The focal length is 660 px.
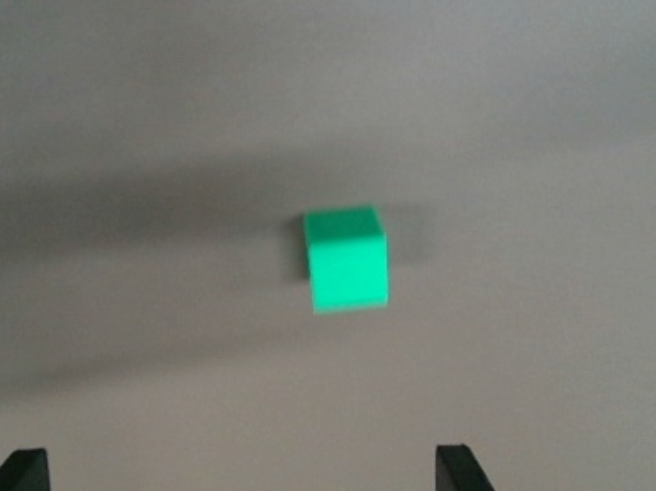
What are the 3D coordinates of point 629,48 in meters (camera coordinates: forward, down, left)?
(0.304, -0.091, -0.138)

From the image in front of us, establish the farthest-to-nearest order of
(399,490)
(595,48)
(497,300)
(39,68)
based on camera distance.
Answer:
1. (399,490)
2. (497,300)
3. (595,48)
4. (39,68)

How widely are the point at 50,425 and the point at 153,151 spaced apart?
0.188 meters

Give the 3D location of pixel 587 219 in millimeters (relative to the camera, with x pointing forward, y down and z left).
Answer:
(347, -14, -134)

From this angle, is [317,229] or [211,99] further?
[317,229]

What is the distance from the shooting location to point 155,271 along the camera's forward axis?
337 millimetres

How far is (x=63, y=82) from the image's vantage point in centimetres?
28.5

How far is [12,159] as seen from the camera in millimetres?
300

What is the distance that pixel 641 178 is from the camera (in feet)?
1.110

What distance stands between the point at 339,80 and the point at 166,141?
86 mm

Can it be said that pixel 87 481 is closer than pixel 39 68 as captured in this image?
No

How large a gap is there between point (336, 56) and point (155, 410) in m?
0.229

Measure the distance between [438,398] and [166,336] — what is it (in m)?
0.164

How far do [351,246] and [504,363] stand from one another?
0.143 meters

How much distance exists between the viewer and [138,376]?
0.369 metres

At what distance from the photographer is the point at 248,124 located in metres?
0.304

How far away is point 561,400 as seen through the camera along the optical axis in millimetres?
408

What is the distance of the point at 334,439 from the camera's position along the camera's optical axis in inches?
16.00

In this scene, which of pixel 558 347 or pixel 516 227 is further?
pixel 558 347

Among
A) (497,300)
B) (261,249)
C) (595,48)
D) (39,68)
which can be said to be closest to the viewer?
(39,68)

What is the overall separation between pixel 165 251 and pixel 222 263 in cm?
3.0

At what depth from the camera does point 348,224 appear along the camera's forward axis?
0.317 meters

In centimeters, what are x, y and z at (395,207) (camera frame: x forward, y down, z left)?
(33.3, -2.0, -3.4)
